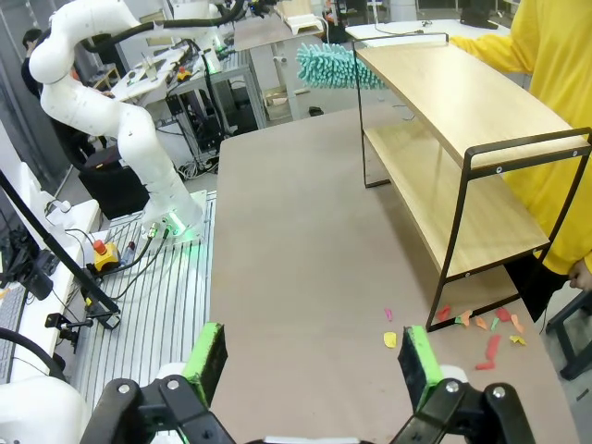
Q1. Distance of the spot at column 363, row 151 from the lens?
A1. ~80 cm

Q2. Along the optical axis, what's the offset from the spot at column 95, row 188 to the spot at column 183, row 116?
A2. ~47 cm

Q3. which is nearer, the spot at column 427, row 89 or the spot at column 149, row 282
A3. the spot at column 427, row 89

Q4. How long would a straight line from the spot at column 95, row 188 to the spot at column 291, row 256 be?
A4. ~144 cm

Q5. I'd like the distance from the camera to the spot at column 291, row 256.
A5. ~72 cm

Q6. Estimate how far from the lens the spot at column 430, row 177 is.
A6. ~51 cm

